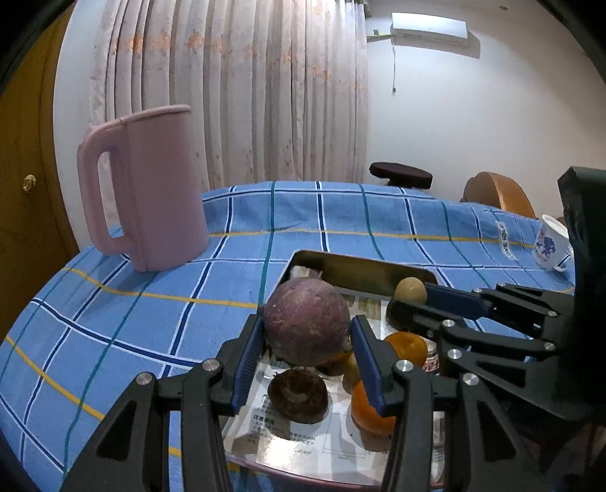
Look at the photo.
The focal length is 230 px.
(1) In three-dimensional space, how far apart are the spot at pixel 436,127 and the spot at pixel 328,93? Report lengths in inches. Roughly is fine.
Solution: About 50 in.
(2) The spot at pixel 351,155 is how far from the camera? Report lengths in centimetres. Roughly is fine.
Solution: About 210 cm.
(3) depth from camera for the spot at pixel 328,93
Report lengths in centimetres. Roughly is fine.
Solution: About 151 cm.
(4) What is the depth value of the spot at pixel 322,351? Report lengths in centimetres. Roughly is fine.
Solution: About 11 cm.
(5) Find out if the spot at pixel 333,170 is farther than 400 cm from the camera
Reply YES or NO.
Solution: NO.
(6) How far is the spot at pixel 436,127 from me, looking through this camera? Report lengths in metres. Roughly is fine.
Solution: About 1.89 m.
